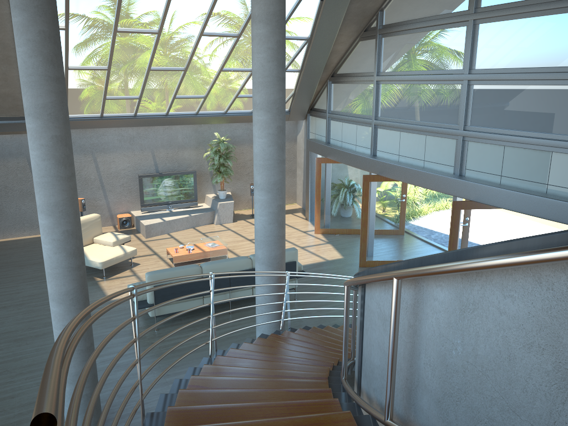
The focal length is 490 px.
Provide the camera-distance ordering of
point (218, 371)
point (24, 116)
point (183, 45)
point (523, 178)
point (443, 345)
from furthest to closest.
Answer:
point (24, 116) > point (183, 45) > point (523, 178) > point (218, 371) > point (443, 345)

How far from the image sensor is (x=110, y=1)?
25.4 feet

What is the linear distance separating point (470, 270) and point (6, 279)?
10.2 metres

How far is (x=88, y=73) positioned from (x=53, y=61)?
18.4 ft

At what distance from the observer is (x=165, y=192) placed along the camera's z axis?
528 inches

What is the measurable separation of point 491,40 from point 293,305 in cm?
528

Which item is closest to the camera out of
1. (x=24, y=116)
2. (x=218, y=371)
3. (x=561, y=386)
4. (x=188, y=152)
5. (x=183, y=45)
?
(x=561, y=386)

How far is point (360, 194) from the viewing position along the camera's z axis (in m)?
12.4

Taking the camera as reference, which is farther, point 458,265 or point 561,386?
point 458,265

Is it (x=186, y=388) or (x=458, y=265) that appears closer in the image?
(x=458, y=265)

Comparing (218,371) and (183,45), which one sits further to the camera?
(183,45)

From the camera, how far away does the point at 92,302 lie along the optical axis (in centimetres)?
875

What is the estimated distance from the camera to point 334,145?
475 inches

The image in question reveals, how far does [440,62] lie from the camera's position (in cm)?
836

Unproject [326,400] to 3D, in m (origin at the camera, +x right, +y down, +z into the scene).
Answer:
(0.24, 1.07, 2.80)

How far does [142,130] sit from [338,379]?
10.9 meters

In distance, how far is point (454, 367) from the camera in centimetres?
190

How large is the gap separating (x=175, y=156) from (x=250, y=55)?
450 cm

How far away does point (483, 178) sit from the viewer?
7803 millimetres

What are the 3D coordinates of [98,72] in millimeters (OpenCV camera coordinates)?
(-3650, -2755, 9677)

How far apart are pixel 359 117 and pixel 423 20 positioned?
272cm

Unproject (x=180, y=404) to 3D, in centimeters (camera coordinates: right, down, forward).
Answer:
(-62, 115, 296)

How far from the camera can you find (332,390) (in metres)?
3.34
